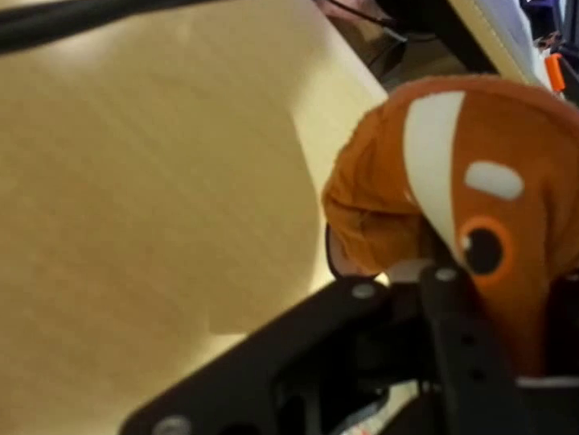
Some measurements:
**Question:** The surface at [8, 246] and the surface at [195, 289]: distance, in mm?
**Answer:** 67 millimeters

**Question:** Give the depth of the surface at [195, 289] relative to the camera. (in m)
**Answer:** 0.231 meters

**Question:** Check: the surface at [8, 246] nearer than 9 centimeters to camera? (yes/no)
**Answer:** no

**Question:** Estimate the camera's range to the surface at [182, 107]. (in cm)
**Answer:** 24.6 centimeters

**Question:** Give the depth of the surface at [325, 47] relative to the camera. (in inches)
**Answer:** 12.7 inches

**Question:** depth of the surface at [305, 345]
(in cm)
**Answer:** 10.4 centimeters

